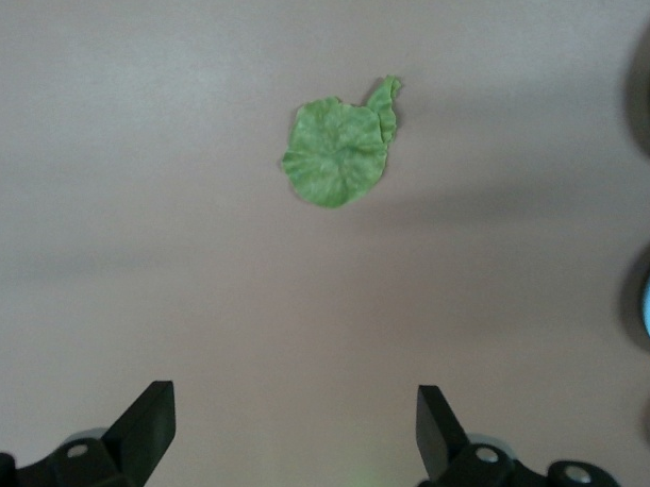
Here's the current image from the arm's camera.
Input: For this image, is the camera closer to point column 283, row 273 or not, when compared with point column 431, row 89? Reply YES or NO.
Output: NO.
Input: What distance separates the lettuce at column 340, row 148 from the camera in cm? Digits only.
Output: 42.4
Input: What depth would a depth sensor at the camera report for point column 267, row 84 in cm? Digits only.
Output: 41.5
Input: hey which is further back, point column 594, row 375 or point column 206, row 113
Output: point column 594, row 375
Input: distance camera point column 170, row 62
Give it in cm. Digits only.
Output: 40.7
Input: Calculate the distance from point column 594, row 375 to the lettuce at column 340, row 148. Give it in cm. Digits only.
Output: 44.1
Input: Depth reading at point column 127, row 45 in cm? Digits only.
Output: 40.2
Input: Using depth, how far is point column 431, row 89 from point column 283, row 273 in cm? Digits only.
Output: 25.4
